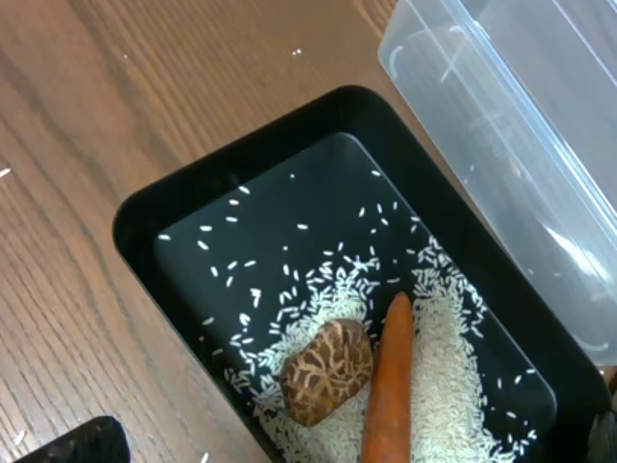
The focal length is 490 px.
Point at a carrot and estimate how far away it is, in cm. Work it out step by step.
Location: (385, 442)
Opposite edges: (368, 413), (410, 415)
Apparent size = √((410 − 368)² + (415 − 413)²) = 42 px
Actual size ≈ 2.4 cm
Depth = focal length × actual size ÷ apparent size = 490 × 2.4 ÷ 42 = 28.0 cm
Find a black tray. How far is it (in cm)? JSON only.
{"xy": [338, 138], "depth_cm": 34.6}
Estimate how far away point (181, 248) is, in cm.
29.2
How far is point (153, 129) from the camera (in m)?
0.311
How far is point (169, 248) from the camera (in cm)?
29.0
